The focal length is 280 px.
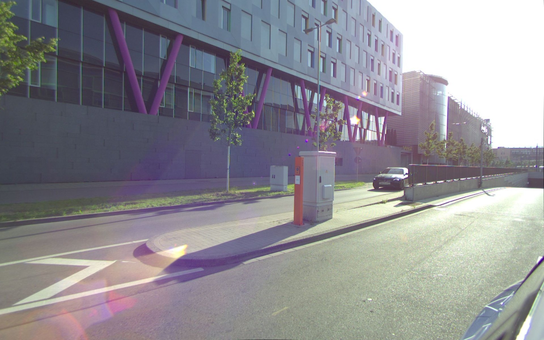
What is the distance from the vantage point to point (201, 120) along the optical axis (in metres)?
26.0

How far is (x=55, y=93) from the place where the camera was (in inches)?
716

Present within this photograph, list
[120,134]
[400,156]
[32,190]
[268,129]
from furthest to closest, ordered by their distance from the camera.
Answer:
[400,156]
[268,129]
[120,134]
[32,190]

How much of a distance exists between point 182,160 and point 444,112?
7863 centimetres

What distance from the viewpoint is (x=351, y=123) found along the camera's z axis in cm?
4376

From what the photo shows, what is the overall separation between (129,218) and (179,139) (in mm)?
16255

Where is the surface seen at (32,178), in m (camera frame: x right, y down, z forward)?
(-14.05, 0.68, 16.74)

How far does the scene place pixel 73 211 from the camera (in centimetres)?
844

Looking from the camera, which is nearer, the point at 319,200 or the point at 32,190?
the point at 319,200

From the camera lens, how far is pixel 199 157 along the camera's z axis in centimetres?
2470

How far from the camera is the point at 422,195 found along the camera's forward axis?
538 inches

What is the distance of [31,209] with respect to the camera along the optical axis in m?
8.53

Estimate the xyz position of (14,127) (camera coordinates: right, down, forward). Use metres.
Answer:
(-14.58, -2.15, 16.16)

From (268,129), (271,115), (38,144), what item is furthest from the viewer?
(271,115)

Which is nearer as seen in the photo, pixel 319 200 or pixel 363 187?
pixel 319 200

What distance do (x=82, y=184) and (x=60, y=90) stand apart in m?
6.52

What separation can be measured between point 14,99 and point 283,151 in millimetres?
23163

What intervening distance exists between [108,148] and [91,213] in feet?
43.7

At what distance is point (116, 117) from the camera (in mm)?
19956

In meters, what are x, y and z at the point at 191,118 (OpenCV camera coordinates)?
(-6.88, -4.18, 25.34)

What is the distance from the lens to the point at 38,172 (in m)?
17.0

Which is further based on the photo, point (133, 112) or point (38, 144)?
point (133, 112)

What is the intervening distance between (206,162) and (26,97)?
42.0ft
